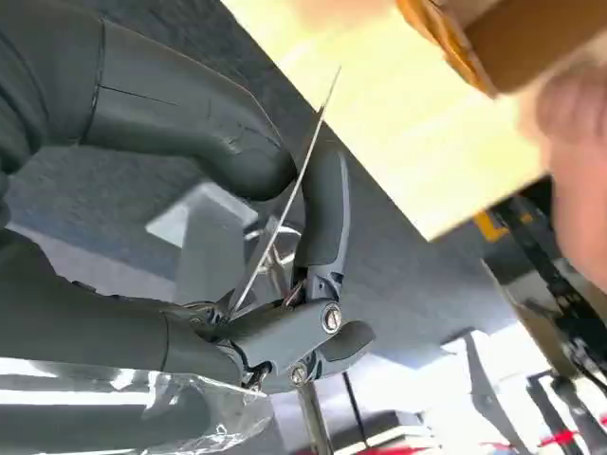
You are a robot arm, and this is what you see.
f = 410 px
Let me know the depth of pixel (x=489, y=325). 3.21 m
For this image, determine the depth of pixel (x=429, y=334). 3.01 m
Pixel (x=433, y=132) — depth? 0.42 m
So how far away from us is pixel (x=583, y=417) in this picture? 1.45 m
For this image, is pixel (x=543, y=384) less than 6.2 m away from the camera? yep
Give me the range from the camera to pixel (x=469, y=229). 2.04 m
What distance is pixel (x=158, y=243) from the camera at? 1.52 m
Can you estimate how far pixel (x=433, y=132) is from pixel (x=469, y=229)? 1.76 m
